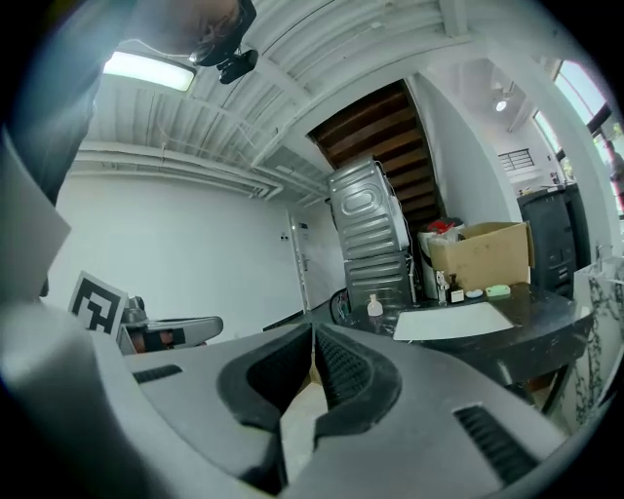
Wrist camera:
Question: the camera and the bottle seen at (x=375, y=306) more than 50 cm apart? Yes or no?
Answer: Yes

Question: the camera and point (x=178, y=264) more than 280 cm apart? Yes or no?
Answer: No

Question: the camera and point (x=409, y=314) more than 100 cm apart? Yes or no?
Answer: No

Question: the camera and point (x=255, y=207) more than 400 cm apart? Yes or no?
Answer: No

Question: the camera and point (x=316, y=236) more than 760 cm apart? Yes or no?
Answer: No

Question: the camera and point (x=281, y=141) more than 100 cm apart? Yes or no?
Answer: Yes

